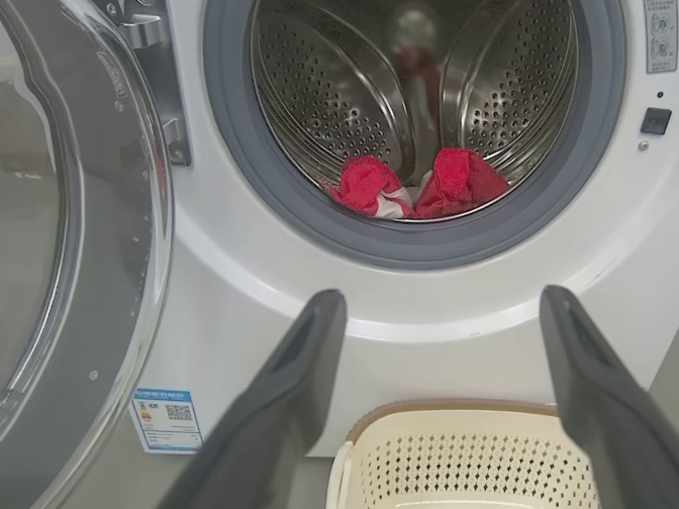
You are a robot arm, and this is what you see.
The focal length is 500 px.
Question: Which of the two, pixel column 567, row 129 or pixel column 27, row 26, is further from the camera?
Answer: Looks like pixel column 567, row 129.

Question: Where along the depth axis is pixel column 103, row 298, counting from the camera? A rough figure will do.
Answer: Pixel column 103, row 298 sits about 32 cm away.

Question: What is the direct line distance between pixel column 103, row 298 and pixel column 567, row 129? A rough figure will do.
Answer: 38 cm

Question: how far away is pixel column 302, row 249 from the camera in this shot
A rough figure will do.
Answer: That's 49 cm.

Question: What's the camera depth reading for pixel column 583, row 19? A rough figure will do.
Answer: Looks like 35 cm.

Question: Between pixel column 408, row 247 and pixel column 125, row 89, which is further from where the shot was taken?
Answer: Farther: pixel column 408, row 247

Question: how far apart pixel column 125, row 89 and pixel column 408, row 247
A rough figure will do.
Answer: They're about 29 cm apart.

